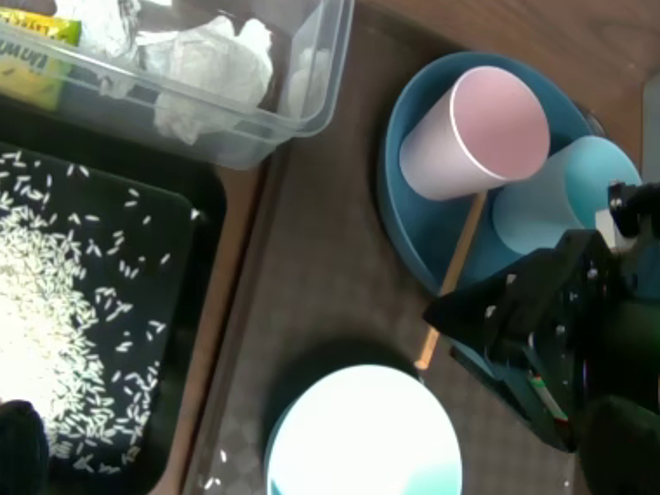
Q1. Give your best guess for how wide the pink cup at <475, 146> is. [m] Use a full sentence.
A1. The estimated width of the pink cup at <475, 146> is 0.067 meters.

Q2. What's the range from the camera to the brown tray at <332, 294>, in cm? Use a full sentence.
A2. The brown tray at <332, 294> is at a depth of 37.9 centimeters.

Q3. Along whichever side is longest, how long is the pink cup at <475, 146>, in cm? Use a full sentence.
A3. The longest visible dimension of the pink cup at <475, 146> is 9.7 centimeters.

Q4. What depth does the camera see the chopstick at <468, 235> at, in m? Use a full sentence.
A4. The chopstick at <468, 235> lies at roughly 0.384 meters from the camera.

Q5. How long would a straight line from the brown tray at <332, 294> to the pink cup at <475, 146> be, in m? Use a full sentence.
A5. In the real scene, the brown tray at <332, 294> and the pink cup at <475, 146> are separated by 0.132 meters, point to point.

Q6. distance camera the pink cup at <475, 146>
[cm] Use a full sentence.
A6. The camera sees the pink cup at <475, 146> at a depth of 34.6 centimeters.

